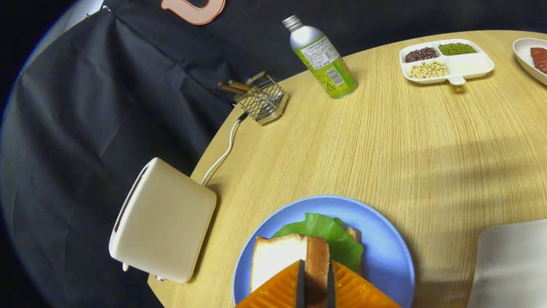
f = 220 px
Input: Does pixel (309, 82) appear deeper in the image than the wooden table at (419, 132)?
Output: yep
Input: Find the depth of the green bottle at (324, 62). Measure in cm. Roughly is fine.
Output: 34 cm
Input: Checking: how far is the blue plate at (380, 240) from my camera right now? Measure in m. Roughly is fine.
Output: 0.16 m
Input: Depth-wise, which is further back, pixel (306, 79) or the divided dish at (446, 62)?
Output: pixel (306, 79)
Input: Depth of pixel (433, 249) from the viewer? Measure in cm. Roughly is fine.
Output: 13 cm
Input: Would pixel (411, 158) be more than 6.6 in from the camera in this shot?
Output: yep
